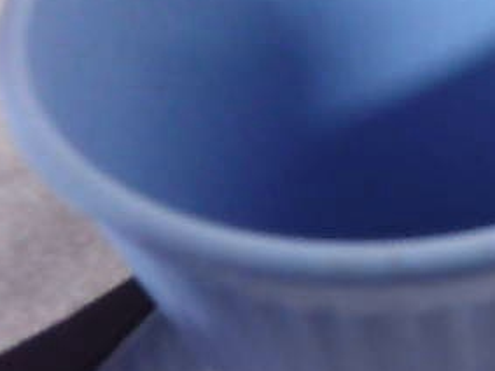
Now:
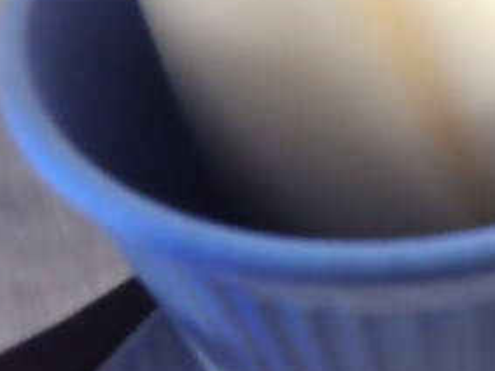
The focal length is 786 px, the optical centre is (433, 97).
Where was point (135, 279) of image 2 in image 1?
on the gripper
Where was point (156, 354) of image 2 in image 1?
on the gripper
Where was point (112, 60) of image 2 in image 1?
moved
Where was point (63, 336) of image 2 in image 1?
on the gripper
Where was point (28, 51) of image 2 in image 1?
moved
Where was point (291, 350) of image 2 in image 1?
on the gripper
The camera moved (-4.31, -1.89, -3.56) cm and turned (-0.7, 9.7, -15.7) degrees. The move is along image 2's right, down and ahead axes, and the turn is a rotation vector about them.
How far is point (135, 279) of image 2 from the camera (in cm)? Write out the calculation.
In image 1: it moves with the camera, so can't triangulate
Estimated depth ~ 10.9 cm
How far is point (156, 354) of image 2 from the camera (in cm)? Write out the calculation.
In image 1: it moves with the camera, so can't triangulate
Estimated depth ~ 10.1 cm
